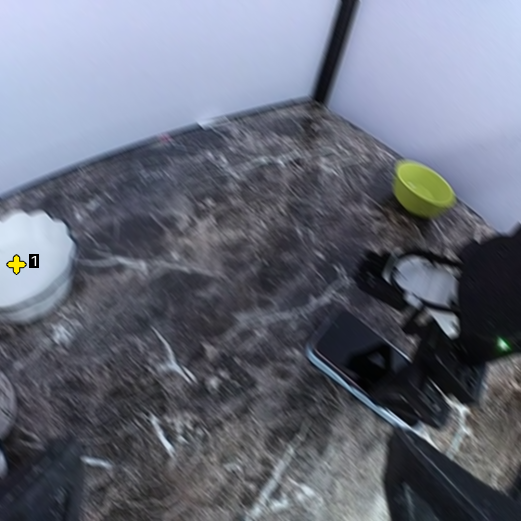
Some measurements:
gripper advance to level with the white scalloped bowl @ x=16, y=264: 28 cm.
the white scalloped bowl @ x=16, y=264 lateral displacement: 24 cm left.
